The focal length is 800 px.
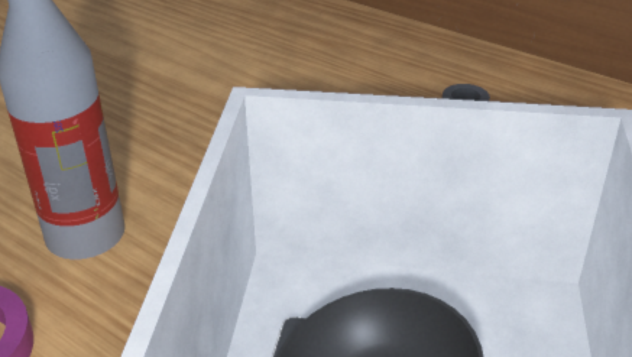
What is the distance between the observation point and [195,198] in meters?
0.52

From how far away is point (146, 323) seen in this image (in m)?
0.43

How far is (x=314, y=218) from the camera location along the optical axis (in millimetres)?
686

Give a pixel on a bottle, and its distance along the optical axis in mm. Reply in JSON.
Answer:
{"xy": [54, 106], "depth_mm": 621}

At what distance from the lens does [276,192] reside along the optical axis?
0.67 m

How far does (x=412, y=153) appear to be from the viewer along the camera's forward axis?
0.63 m

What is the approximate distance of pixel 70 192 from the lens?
0.67 meters

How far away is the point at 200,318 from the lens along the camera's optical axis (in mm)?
531

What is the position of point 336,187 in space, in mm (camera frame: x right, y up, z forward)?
(16, -7, 662)

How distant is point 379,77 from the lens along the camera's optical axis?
3.183 ft
